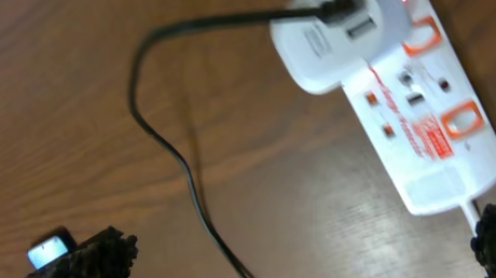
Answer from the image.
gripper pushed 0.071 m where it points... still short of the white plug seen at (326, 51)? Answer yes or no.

Yes

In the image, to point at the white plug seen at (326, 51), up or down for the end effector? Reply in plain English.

It has to go up to point at the white plug seen at (326, 51).

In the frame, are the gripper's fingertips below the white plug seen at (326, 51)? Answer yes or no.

Yes.

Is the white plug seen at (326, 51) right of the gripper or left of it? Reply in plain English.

That's right.

